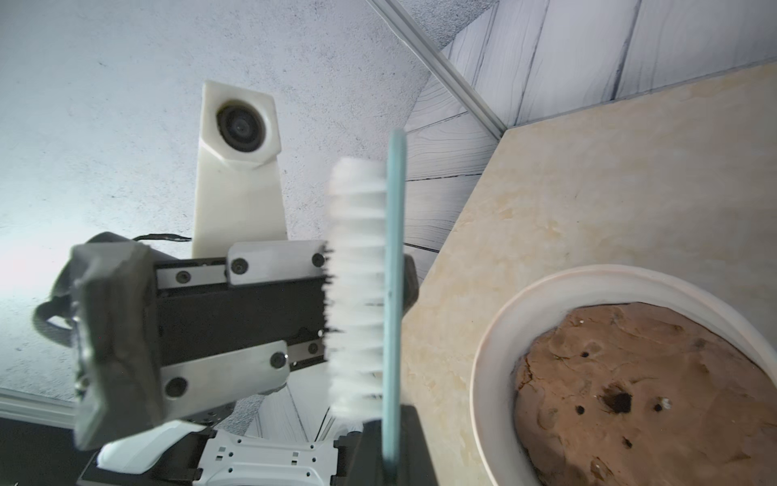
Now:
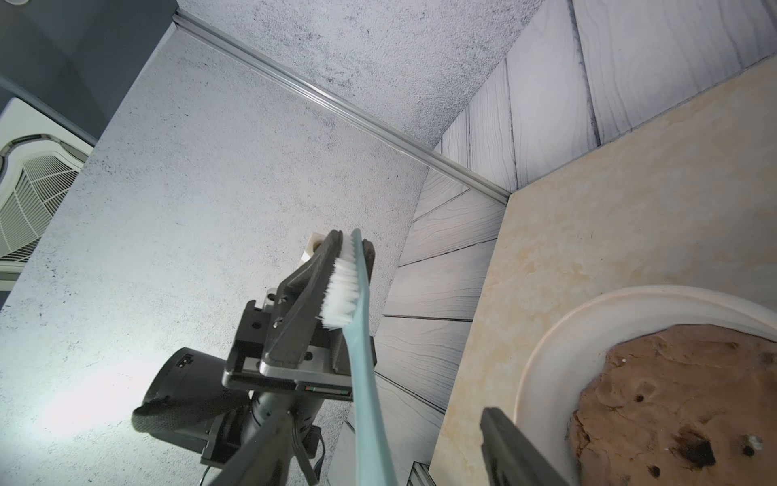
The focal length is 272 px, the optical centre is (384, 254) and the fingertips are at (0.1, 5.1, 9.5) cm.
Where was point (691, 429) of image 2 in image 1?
[619, 385]
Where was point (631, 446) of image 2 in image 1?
[566, 389]
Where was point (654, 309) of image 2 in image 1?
[626, 287]
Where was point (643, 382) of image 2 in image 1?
[592, 342]
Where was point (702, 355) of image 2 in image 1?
[649, 331]
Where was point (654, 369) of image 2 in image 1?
[606, 334]
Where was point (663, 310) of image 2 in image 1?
[633, 289]
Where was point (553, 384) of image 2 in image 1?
[516, 331]
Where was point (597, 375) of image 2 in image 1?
[553, 327]
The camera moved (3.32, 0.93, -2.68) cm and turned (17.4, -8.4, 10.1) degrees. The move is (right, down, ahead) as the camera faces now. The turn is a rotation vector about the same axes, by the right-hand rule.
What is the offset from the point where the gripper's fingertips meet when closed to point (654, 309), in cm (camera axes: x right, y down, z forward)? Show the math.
Match in image 1: (626, 287)
Lens distortion: small
Corrected for the turn = (626, 287) rotated by (-17.4, 8.4, -10.1) degrees = (741, 330)
Shift in x = 741 - 654 = 87 px
Pixels from centre = 741 - 384 = 357 px
Depth = (focal length × move right - pixels from centre × move ahead) / shift = (272 × 3.32 - 357 × (-2.68)) / 87 = (903.04 - (-956.76)) / 87 = 1859.8 / 87 = 21.4 cm
Right of the camera ≈ 21.3 cm
Down from the camera ≈ 4.0 cm
From the fingertips = (right, down, depth) - fingertips = (21.3, 4.0, 21.4) - (0.1, 5.1, 9.5) = (21.2, -1.1, 11.9) cm
Would closing now pinch that exact spot? no
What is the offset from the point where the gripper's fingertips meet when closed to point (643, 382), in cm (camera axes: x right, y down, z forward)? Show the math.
Match in image 1: (592, 342)
Lens distortion: small
Corrected for the turn = (592, 342) rotated by (-17.4, 8.4, -10.1) degrees = (731, 412)
Shift in x = 731 - 643 = 88 px
Pixels from centre = 731 - 384 = 347 px
Depth = (focal length × move right - pixels from centre × move ahead) / shift = (272 × 3.32 - 347 × (-2.68)) / 88 = (903.04 - (-929.96)) / 88 = 1833 / 88 = 20.8 cm
Right of the camera ≈ 19.8 cm
Down from the camera ≈ 9.1 cm
From the fingertips = (right, down, depth) - fingertips = (19.8, 9.1, 20.8) - (0.1, 5.1, 9.5) = (19.7, 4.0, 11.3) cm
Would closing now pinch that exact spot? no
